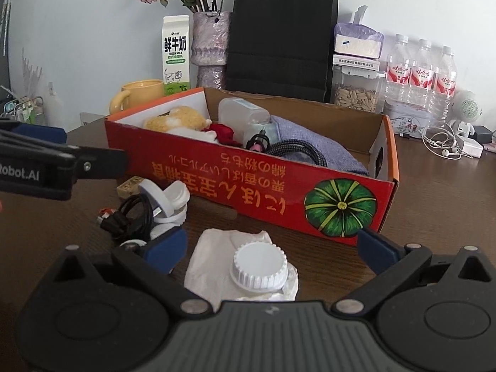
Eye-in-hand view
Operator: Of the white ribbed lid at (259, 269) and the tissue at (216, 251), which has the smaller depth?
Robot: The white ribbed lid.
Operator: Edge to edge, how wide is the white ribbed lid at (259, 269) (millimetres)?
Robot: 36 millimeters.
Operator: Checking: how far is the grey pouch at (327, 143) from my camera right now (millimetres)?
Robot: 316 millimeters.
